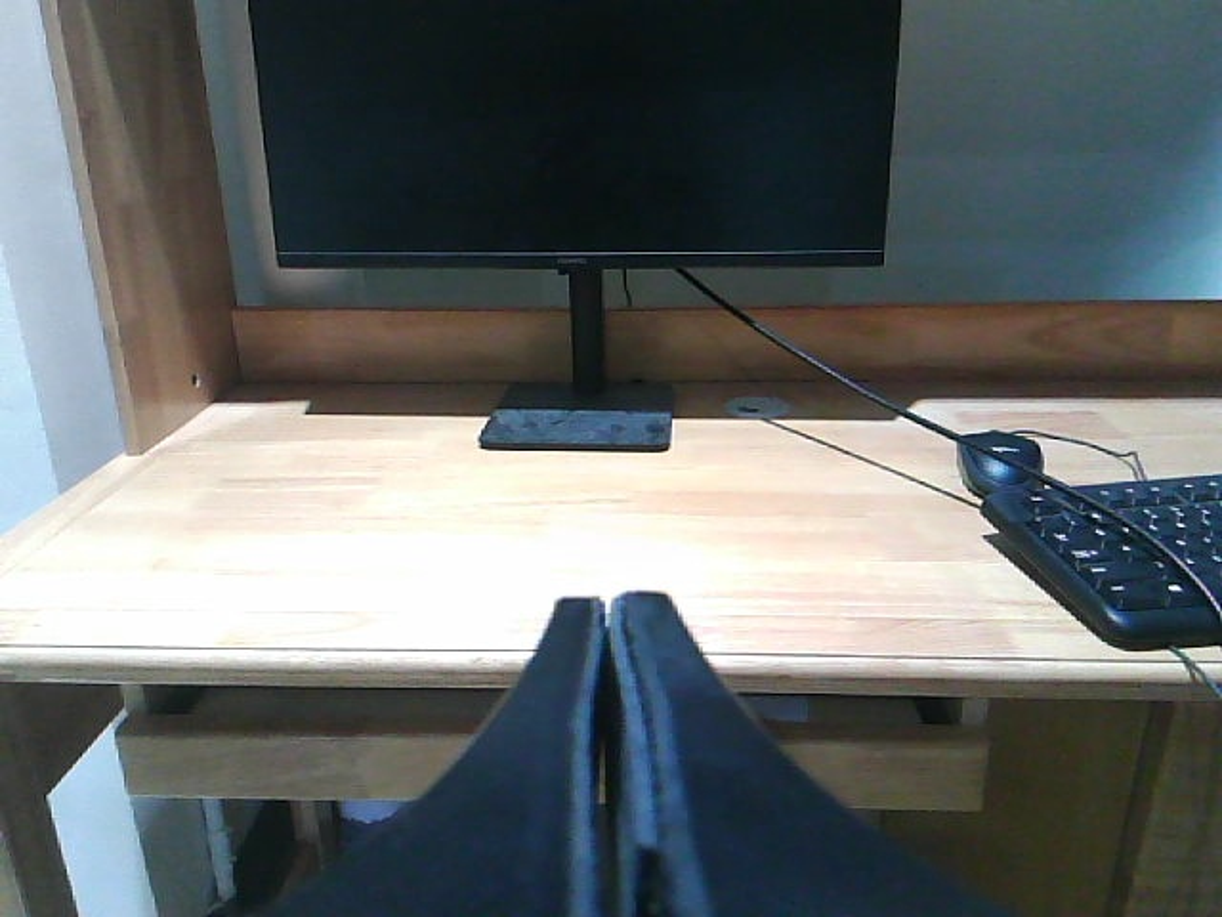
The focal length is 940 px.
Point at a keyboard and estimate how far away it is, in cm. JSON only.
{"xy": [1127, 554], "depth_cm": 59.2}
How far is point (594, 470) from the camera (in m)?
0.800
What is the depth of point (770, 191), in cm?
82.1
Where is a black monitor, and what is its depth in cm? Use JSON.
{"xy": [575, 125], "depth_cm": 81.3}
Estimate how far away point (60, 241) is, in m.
0.822
